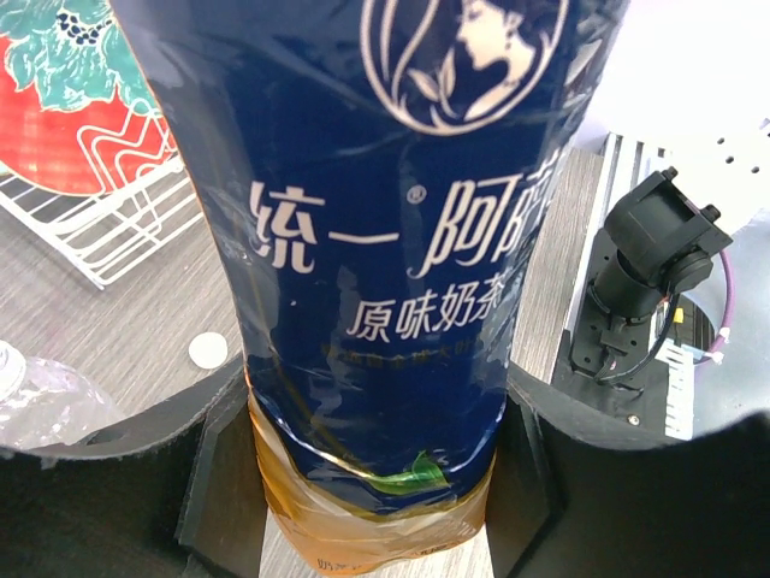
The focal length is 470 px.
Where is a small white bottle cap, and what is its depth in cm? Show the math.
Position in the image: (207, 349)
Edges: (189, 351), (226, 351)
Size in the image = 226 - 189 = 37 px
Real size: about 3.2 cm
Distance = focal length * real size / size in the image = 470 * 3.2 / 37 = 40.6 cm
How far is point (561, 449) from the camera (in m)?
0.07
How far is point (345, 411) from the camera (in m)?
0.09
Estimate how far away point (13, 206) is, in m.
0.42
